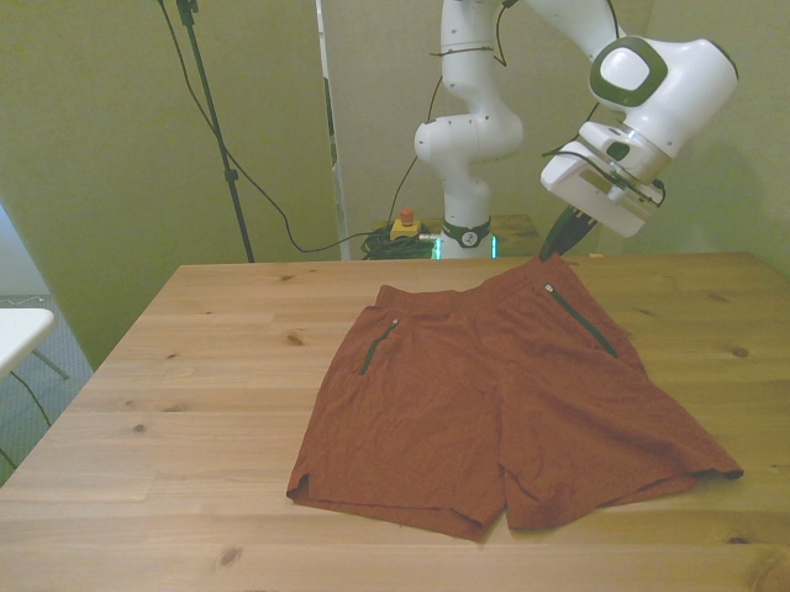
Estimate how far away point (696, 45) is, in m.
0.613
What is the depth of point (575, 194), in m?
0.693
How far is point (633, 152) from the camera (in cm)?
64.6
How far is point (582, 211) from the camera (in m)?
0.724
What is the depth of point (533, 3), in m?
0.767
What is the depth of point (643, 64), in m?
0.632
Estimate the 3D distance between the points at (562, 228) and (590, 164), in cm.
11.1
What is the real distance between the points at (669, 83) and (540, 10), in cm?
26.6
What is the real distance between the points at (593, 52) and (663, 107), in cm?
23.0
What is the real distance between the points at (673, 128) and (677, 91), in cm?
4.5
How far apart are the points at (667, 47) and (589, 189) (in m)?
0.200
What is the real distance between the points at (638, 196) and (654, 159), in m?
0.078
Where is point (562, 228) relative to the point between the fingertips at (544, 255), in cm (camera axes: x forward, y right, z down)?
-3.9, 1.5, -3.9
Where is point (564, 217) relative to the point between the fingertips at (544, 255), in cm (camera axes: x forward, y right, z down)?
-4.0, 1.8, -5.6
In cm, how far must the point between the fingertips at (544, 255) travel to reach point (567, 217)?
7.4
